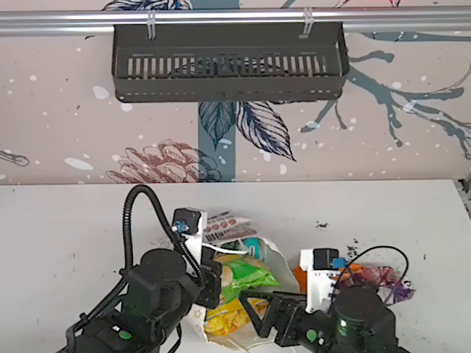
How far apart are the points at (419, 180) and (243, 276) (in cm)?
63.4
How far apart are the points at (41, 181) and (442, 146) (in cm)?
92.9
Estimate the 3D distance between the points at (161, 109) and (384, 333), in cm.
69.7
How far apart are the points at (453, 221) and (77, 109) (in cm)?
85.8
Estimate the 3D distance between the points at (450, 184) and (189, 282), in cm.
87.6
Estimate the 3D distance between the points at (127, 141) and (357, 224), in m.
0.540
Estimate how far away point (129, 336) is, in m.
0.633
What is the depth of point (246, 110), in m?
1.126
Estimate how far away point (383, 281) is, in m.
0.964
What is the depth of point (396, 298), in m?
0.982
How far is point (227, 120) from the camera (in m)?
1.146
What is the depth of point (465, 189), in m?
1.257
